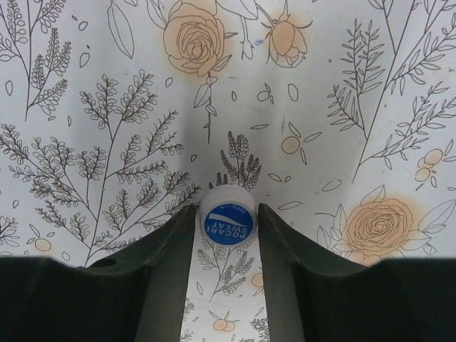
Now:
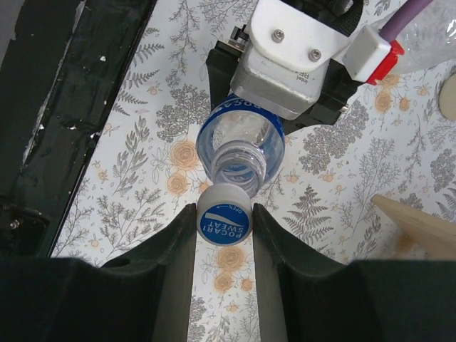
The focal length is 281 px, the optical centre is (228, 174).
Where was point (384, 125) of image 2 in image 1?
out of view
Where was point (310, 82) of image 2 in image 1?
out of view
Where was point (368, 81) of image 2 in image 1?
out of view
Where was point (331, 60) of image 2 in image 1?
out of view
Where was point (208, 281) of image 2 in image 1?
hidden
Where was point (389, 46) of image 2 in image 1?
out of view
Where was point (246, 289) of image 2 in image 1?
hidden
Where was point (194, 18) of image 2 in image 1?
out of view
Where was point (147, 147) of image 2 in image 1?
out of view
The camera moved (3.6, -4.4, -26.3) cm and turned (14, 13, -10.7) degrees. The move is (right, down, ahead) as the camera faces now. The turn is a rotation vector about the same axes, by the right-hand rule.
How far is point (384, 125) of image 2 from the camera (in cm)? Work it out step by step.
In image 1: out of view, so can't triangulate
Depth by eye ~ 43.3 cm
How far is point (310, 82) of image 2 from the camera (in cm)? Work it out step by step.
In image 1: out of view, so can't triangulate
Depth by eye ~ 13.4 cm
